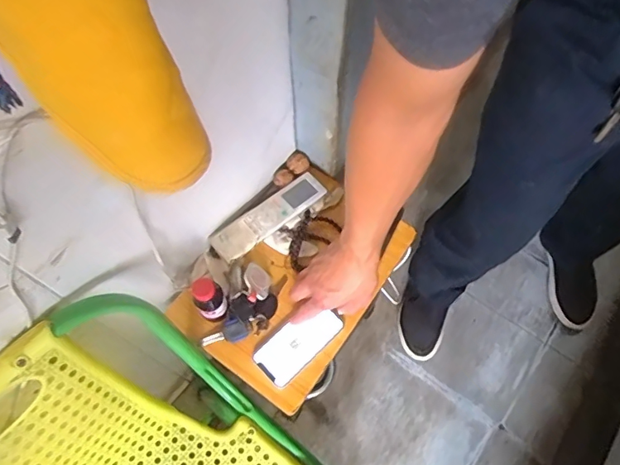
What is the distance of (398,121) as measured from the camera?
39.3 cm

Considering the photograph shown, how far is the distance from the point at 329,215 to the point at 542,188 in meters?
0.321

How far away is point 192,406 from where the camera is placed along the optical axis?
3.459 feet

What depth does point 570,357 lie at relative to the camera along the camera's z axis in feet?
3.675

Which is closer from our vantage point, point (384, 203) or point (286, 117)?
point (384, 203)

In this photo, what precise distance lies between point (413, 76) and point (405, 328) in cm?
84.4

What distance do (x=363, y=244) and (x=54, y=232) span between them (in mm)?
316

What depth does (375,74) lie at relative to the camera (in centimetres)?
37.5

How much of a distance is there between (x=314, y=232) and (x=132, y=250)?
28.7 cm

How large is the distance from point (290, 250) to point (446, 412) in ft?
1.871

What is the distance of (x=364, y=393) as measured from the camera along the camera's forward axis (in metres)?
1.098

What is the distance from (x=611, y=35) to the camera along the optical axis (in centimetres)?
48.0

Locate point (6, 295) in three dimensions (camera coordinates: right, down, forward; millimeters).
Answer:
(-290, 60, 466)

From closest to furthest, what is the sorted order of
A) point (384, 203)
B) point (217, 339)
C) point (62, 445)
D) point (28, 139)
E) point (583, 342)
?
1. point (28, 139)
2. point (384, 203)
3. point (62, 445)
4. point (217, 339)
5. point (583, 342)

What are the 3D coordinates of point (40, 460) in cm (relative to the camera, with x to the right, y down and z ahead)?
(-31.5, 26.7, 57.2)

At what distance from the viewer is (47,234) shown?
0.466 metres

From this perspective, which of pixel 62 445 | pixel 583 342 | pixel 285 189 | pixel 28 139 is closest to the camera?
pixel 28 139

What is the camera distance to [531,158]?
581mm

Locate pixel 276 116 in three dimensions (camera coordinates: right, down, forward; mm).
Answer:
(-49, -168, 709)

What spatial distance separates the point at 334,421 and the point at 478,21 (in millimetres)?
932

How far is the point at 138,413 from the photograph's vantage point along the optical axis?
664mm

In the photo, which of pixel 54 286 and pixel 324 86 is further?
pixel 324 86
